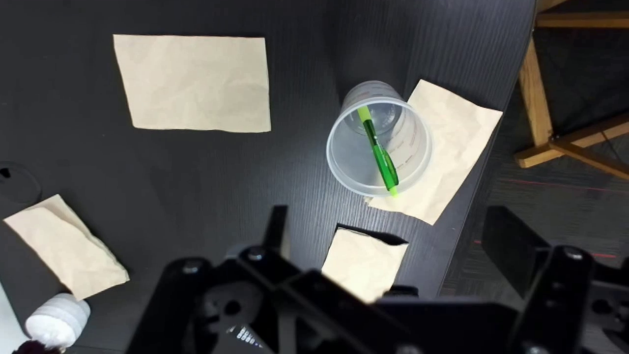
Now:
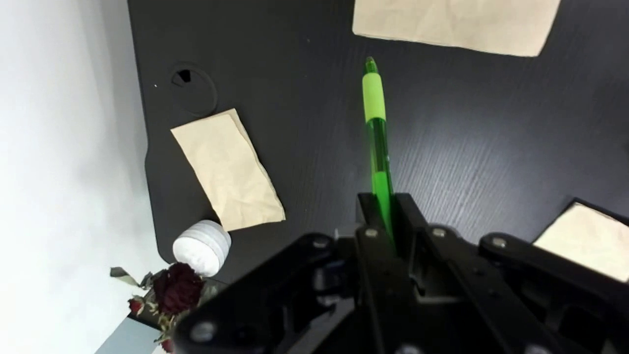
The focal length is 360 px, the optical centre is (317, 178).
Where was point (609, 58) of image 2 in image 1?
[314, 128]
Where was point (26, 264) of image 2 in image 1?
out of view
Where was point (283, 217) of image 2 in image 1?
[127, 278]
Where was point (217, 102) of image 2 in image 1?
[41, 191]
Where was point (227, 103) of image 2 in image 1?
[52, 189]
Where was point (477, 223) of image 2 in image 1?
hidden
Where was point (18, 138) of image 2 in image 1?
out of view
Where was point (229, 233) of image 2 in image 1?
[85, 300]
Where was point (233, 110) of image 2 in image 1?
[57, 195]
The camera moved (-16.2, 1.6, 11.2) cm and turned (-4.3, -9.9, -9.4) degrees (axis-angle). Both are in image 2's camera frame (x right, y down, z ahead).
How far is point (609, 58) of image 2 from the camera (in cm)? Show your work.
Match in image 1: (314, 128)
Lens distortion: small
With the camera's turn undone = (314, 128) rotated by (4.3, 9.9, 9.4) degrees = (388, 105)
Parallax in x = 388 - 609 = -221 px
Pixels from centre = 388 - 317 = 71 px
Depth = (focal length * move right - pixels from centre * move ahead) / parallax = (360 * (-16.2) - 71 * 11.2) / (-221) = (-5832 - 795.2) / (-221) = -6627.2 / (-221) = 30.0 cm
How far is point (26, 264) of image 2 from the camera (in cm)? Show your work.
Match in image 1: out of view, so can't triangulate
Depth: about 46.9 cm
